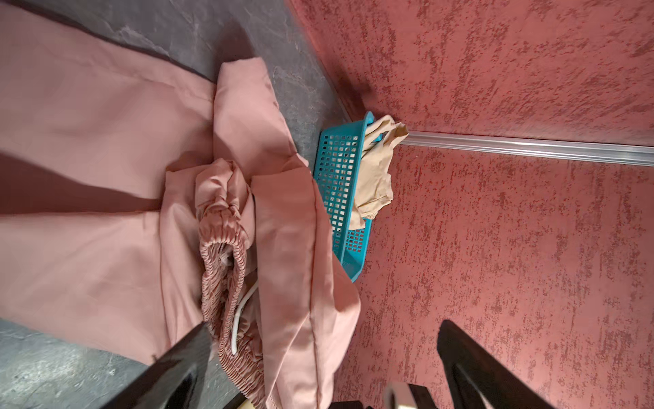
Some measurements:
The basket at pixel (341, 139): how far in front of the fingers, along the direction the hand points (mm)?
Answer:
403 millimeters
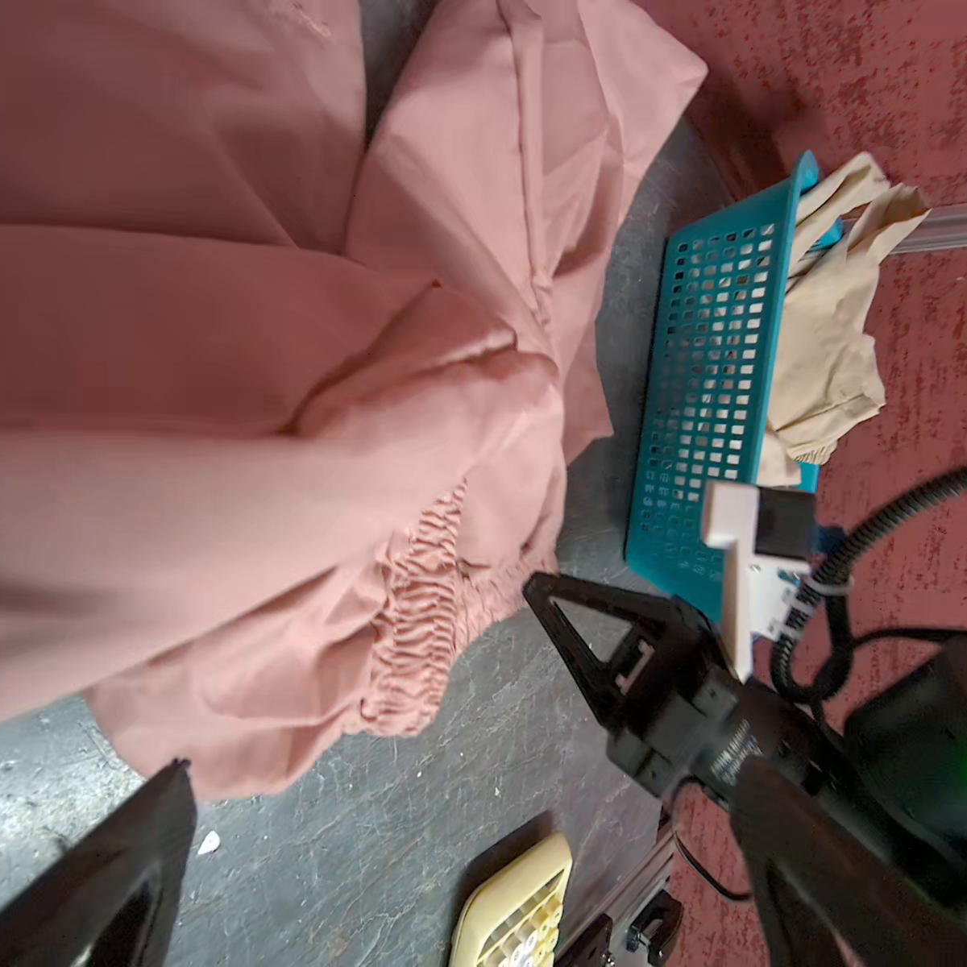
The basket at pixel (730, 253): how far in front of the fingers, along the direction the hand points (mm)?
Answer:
389 millimeters
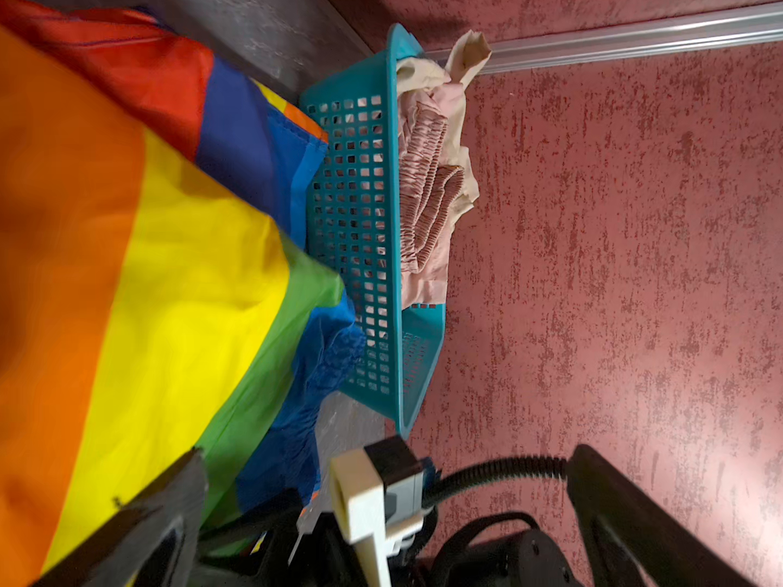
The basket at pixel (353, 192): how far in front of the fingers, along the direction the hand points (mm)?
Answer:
252 millimeters
